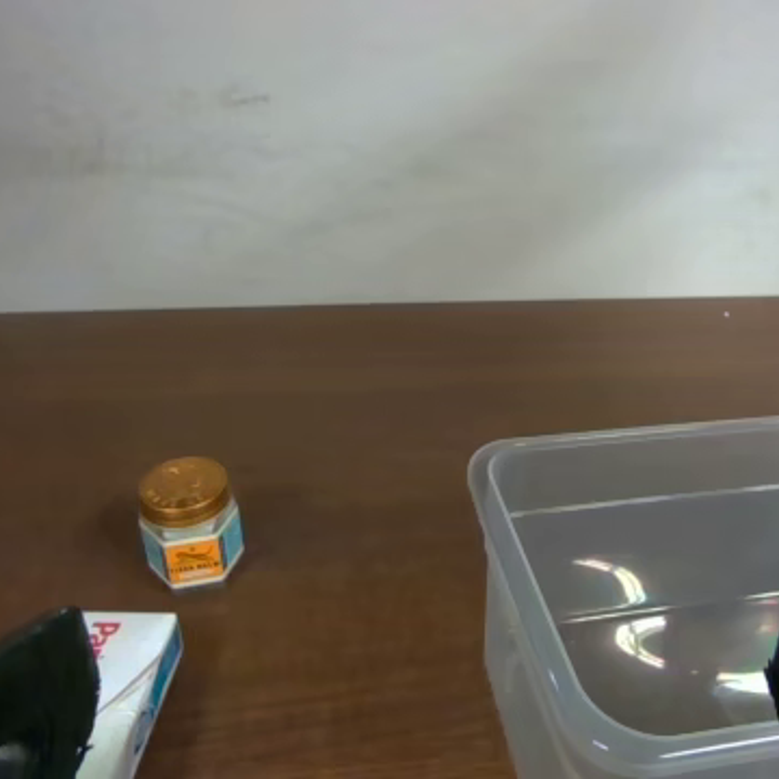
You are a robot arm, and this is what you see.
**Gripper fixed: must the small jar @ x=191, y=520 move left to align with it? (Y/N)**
N

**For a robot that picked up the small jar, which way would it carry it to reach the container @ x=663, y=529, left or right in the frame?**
right

